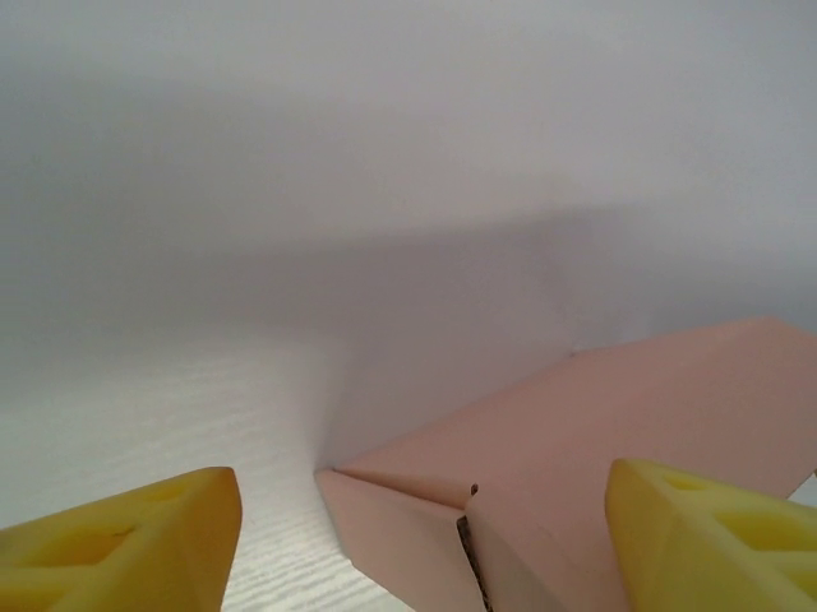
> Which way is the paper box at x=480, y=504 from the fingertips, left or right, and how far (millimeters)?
14 millimeters right
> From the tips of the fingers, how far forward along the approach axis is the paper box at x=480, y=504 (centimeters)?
1.0 centimeters
